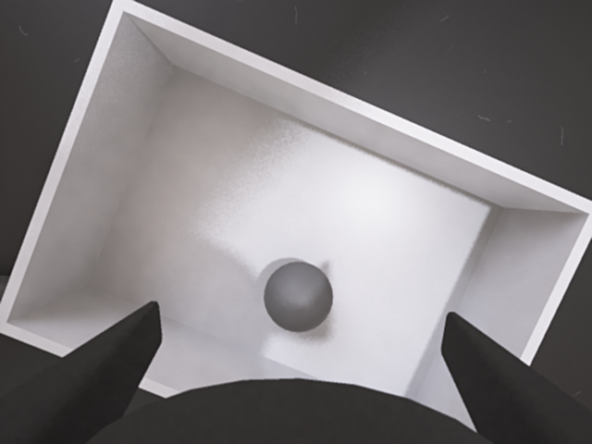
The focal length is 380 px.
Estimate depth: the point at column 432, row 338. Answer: 24 centimetres
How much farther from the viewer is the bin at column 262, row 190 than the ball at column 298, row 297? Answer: 3 centimetres
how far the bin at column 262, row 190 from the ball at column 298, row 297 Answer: 7 centimetres
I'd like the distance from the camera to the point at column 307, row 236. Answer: 24 centimetres
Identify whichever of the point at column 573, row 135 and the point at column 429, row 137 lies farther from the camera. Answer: the point at column 573, row 135
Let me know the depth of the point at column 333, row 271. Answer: 24 centimetres
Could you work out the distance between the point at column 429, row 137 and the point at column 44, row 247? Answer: 18 centimetres
